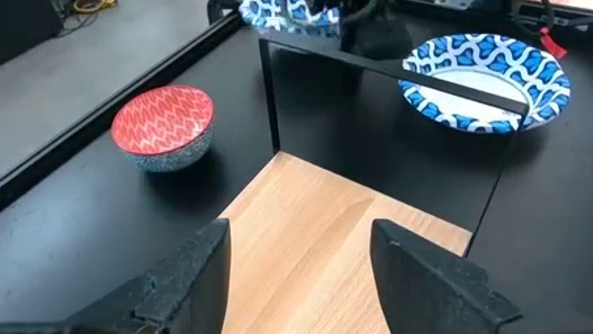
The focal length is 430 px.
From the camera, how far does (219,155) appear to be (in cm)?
51.7

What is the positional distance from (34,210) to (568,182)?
1.936 ft

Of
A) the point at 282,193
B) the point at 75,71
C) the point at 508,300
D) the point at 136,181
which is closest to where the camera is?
the point at 508,300

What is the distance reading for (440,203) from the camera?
448 millimetres

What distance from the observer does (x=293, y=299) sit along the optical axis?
0.345m

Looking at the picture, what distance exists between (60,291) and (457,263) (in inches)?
17.07

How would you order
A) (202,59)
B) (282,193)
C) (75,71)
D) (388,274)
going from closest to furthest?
(388,274) < (282,193) < (202,59) < (75,71)

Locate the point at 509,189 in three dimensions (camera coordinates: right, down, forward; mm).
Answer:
(219, 23, 454)

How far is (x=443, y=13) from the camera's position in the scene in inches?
27.16

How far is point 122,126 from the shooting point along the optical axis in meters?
0.497

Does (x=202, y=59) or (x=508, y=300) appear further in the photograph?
(x=202, y=59)

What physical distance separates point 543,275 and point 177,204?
1.196 ft

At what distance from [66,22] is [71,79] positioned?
77.1 centimetres

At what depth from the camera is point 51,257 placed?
435 millimetres

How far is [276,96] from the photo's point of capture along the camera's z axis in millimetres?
585

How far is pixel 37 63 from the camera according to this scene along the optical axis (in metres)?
2.522

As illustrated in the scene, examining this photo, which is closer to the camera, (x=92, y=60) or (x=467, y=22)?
(x=467, y=22)

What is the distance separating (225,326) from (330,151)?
24.7 cm

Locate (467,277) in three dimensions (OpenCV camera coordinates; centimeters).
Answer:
(2.9, 1.9, 7.6)

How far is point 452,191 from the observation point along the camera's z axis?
45.6 centimetres

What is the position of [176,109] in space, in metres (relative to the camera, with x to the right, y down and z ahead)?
(-0.153, -0.073, 0.525)
